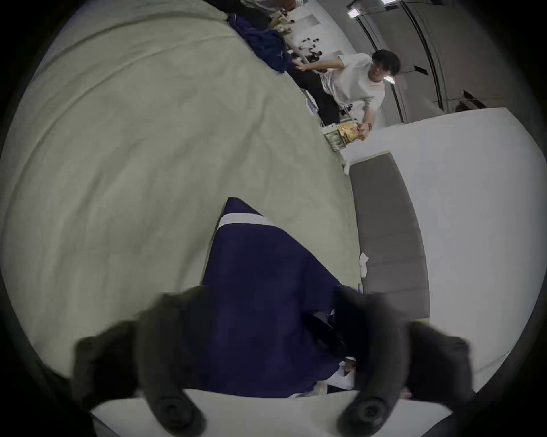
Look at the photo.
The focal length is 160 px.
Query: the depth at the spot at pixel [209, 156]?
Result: Around 175 mm
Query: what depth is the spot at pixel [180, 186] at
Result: Around 142 mm
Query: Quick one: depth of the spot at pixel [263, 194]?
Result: Around 241 mm
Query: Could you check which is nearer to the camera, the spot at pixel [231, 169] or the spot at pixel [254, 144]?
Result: The spot at pixel [231, 169]
